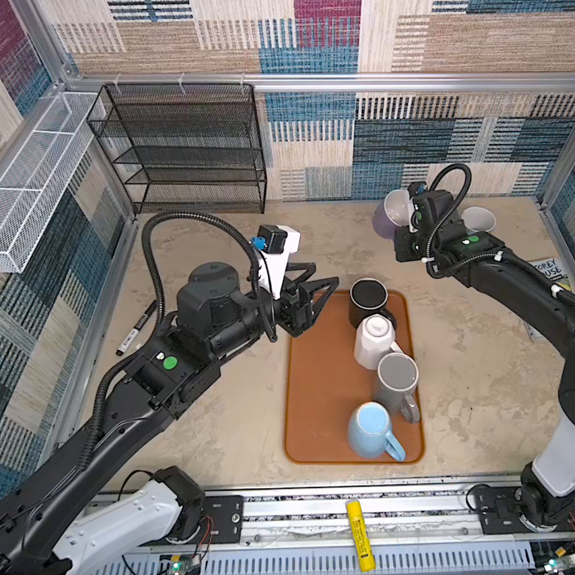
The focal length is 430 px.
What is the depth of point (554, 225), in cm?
123.5
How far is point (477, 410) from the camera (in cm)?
86.9
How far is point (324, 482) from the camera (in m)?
0.797
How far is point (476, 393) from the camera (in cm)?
89.3
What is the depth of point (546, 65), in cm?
97.1
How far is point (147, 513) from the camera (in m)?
0.588
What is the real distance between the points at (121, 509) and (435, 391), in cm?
59.0
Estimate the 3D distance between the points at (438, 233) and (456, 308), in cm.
38.6
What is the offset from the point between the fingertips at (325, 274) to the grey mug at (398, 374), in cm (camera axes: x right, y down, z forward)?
13.3, 19.1, 13.9
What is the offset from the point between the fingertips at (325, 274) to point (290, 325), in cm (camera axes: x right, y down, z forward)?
-4.7, 6.4, -7.5
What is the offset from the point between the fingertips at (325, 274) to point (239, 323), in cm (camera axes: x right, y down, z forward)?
-11.0, 5.4, -10.6
